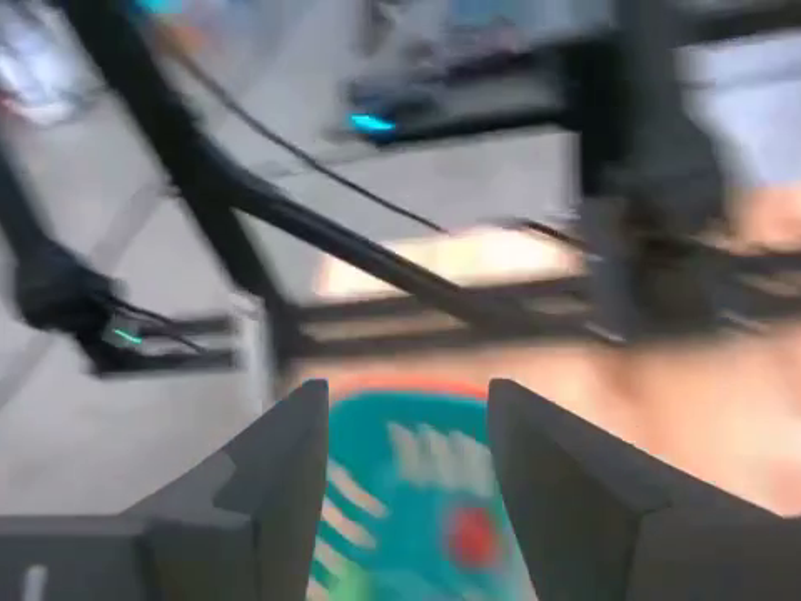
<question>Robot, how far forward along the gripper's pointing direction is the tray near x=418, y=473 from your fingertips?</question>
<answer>About 10.3 in</answer>
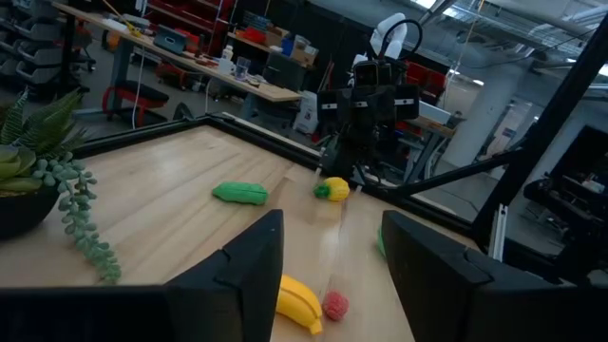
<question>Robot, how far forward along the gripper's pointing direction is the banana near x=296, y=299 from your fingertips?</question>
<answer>About 5.8 in</answer>
